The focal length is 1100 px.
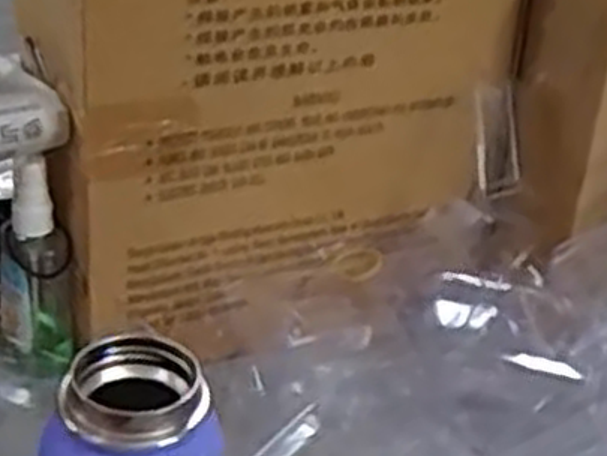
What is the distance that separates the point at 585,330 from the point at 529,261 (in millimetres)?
55

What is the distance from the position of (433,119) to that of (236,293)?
162mm

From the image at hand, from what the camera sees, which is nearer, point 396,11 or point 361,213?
point 396,11

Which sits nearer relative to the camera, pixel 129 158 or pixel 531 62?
pixel 129 158

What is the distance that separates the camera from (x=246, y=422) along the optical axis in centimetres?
59.4

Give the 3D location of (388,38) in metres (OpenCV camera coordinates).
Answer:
(0.050, -0.111, 0.639)

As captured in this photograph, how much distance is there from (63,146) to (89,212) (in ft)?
0.127

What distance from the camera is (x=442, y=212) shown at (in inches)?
27.93

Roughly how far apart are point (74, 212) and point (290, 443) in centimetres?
18.3

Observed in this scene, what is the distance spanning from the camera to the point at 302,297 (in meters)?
0.685

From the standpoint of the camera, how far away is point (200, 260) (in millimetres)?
653

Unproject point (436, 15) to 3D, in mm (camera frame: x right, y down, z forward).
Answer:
(78, -125, 646)

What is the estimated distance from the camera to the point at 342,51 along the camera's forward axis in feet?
2.064

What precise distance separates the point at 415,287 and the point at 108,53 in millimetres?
247

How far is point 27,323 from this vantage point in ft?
2.152

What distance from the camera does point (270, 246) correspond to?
2.202ft

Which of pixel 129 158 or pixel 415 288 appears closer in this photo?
pixel 129 158

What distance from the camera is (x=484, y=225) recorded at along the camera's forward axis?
27.92 inches

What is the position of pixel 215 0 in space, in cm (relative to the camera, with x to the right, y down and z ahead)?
(-4.6, -11.9, 57.1)

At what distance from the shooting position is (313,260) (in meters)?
0.691

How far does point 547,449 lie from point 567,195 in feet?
0.621
